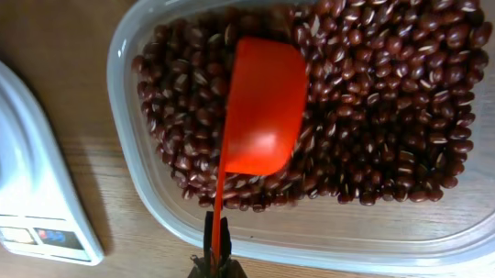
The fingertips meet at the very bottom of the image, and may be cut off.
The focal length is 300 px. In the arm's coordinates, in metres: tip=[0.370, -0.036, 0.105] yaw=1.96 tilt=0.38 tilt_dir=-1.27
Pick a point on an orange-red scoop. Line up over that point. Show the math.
Orange-red scoop: at (268, 83)
Spot straight below the gripper: (269, 189)
Offset right in the image ≈ 0.001 m
Offset up in the image ≈ 0.053 m
Image right, in the arm's axes = (cos(yaw), sin(yaw)) = (cos(1.96), sin(1.96)) = (-0.379, 0.925)
Image up, in the arm's axes = (-sin(yaw), cos(yaw)) = (-0.925, -0.379)
Move = offset right · image right + offset up · image up = 0.001 · (-0.379, 0.925) + 0.053 · (-0.925, -0.379) = (-0.049, -0.019) m
Goal = tip + move = (0.370, -0.036) + (-0.049, -0.019) = (0.321, -0.055) m
Length of the move = √((-0.049)² + (-0.019)²) = 0.053 m
Lined up to begin with (within 0.02 m)? 0.053 ≥ 0.02, so no
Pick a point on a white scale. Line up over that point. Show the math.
White scale: at (34, 216)
Spot straight below the gripper: (269, 189)
Offset right in the image ≈ -0.243 m
Offset up in the image ≈ -0.095 m
Image right, in the arm's axes = (cos(yaw), sin(yaw)) = (cos(1.96), sin(1.96)) = (-0.379, 0.925)
Image up, in the arm's axes = (-sin(yaw), cos(yaw)) = (-0.925, -0.379)
Move = offset right · image right + offset up · image up = -0.243 · (-0.379, 0.925) + (-0.095) · (-0.925, -0.379) = (0.180, -0.189) m
Goal = tip + move = (0.370, -0.036) + (0.180, -0.189) = (0.550, -0.225) m
Length of the move = √(0.180² + (-0.189)²) = 0.261 m
Lined up to begin with (within 0.02 m)? 0.261 ≥ 0.02, so no
